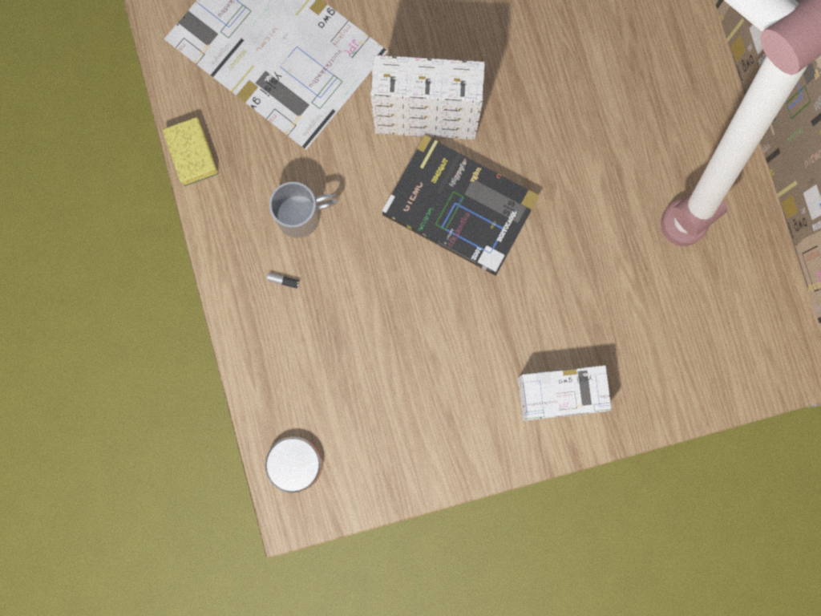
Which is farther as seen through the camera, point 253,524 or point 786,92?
point 253,524

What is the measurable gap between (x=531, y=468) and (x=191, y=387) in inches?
39.42

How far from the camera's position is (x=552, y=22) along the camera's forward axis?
184.5 centimetres

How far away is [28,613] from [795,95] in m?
1.860

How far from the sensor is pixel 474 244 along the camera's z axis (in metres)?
1.768

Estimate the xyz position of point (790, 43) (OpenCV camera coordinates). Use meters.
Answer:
(0.368, -0.256, 1.099)

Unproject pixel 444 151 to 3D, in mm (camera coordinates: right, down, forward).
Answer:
(54, -247, 1787)

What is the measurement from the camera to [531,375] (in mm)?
1693

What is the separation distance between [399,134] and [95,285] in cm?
101.0

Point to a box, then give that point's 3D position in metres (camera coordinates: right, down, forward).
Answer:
(426,96), at (0.023, -0.302, 1.622)

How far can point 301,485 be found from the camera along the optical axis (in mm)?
1719

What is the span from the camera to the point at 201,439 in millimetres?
2482

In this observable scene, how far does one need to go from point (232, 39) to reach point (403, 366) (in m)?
0.599

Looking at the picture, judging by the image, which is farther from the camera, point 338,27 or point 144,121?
point 144,121

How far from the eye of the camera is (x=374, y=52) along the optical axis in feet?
6.034

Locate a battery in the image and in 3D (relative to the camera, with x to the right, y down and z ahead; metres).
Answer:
[283, 280], at (-0.199, -0.043, 1.779)

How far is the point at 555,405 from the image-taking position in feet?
5.538

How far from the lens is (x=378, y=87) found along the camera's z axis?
162.4cm

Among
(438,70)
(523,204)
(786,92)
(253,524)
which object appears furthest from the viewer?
(253,524)
